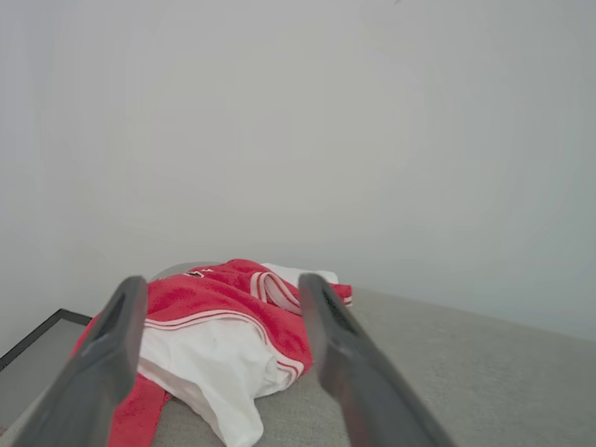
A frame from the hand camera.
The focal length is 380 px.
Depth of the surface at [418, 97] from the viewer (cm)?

55.5 centimetres.

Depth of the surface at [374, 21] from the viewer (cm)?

52.8 centimetres.

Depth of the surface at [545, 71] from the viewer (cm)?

53.4 centimetres.

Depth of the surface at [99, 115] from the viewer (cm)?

61.9 centimetres.

